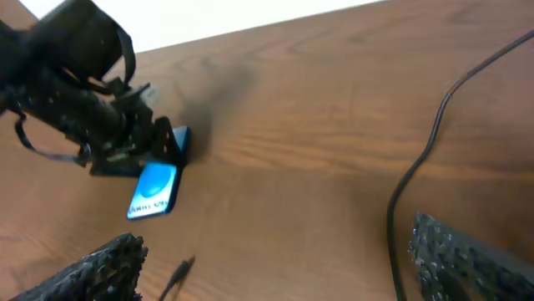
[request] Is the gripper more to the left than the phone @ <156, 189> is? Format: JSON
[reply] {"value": false}
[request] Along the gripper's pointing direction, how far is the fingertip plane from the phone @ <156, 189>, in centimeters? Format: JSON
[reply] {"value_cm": 24.6}
